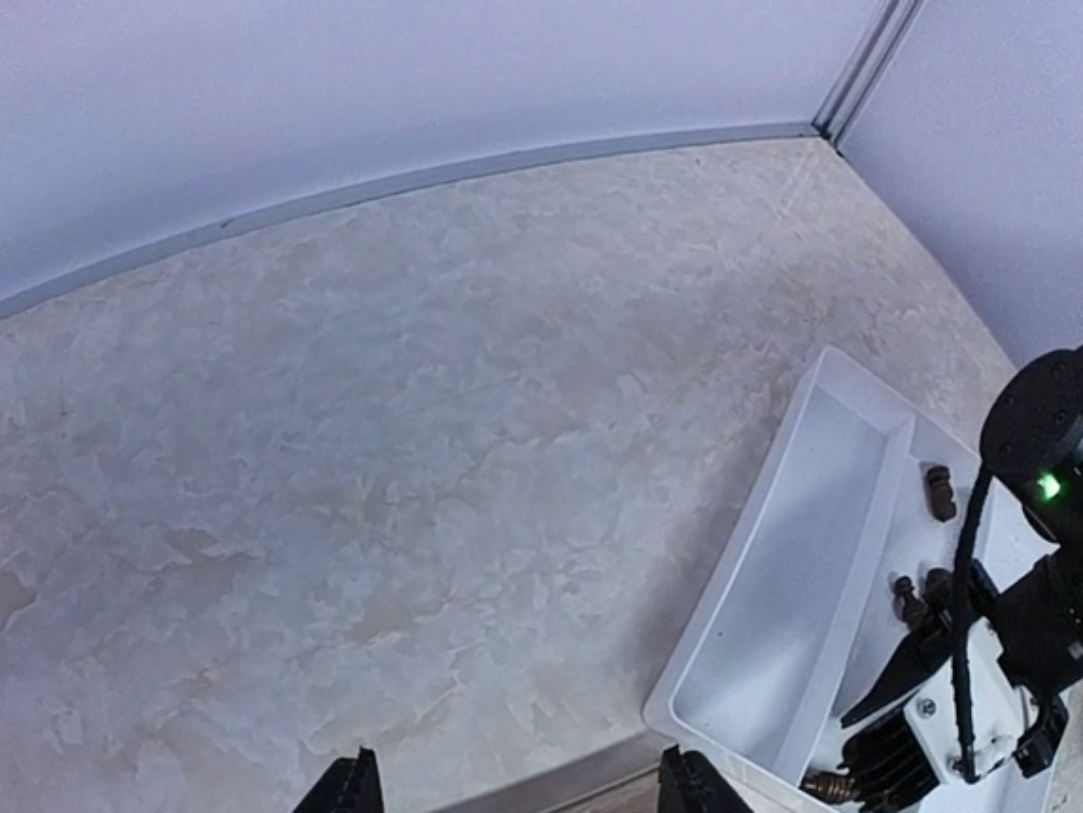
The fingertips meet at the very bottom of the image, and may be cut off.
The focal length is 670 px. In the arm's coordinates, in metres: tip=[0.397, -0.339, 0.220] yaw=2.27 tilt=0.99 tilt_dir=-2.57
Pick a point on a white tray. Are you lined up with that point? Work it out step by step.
White tray: at (792, 632)
Going straight down, the gripper lands at: (431, 795)
Error right in the picture: about 0.194 m
Error up in the picture: about 0.076 m
Picture right, in the arm's axes = (cos(yaw), sin(yaw)) = (cos(2.27), sin(2.27)) = (-0.644, 0.765)
Picture up, in the arm's axes = (-sin(yaw), cos(yaw)) = (-0.765, -0.644)
Move = error right * picture right + error up * picture up = 0.194 * (-0.644, 0.765) + 0.076 * (-0.765, -0.644) = (-0.183, 0.099) m
New position = tip + move = (0.397, -0.339) + (-0.183, 0.099) = (0.214, -0.240) m
Distance to move = sqrt((-0.183)^2 + 0.099^2) = 0.208 m
Lined up (within 0.02 m)? 0.208 >= 0.02, so no
